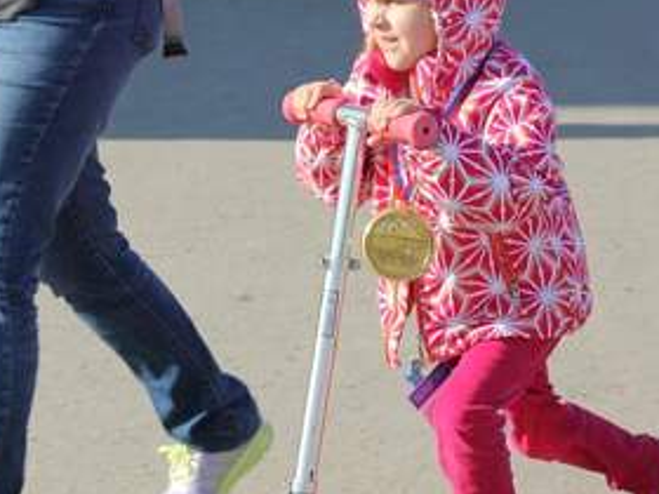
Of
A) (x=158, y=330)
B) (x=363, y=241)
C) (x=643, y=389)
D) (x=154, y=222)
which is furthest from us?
(x=154, y=222)

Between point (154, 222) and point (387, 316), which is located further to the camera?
point (154, 222)

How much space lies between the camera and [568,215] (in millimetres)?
9083

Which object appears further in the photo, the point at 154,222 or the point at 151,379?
the point at 154,222

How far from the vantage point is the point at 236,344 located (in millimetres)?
12552

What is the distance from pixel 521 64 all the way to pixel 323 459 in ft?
7.61

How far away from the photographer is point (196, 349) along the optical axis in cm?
1009

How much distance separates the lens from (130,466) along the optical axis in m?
10.9

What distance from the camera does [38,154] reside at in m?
8.98

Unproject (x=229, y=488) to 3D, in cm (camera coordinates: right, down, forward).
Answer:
(-20, 47, 1027)

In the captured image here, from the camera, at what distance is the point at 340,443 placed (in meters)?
11.2

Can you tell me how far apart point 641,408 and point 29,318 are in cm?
276

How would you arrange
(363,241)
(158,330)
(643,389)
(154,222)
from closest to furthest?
(363,241) → (158,330) → (643,389) → (154,222)

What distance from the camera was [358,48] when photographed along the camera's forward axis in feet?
63.4

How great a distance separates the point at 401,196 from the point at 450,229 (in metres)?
0.14

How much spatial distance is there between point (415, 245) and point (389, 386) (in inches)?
143

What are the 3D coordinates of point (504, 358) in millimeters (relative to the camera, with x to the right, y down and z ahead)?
(299, 191, 8932)

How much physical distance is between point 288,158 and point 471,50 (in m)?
7.30

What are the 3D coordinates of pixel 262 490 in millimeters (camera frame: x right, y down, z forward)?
(-137, 498, 10700)

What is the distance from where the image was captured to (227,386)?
10.3 m

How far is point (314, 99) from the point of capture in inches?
338

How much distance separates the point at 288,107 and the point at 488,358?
60 cm

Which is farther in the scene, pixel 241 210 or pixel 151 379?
pixel 241 210
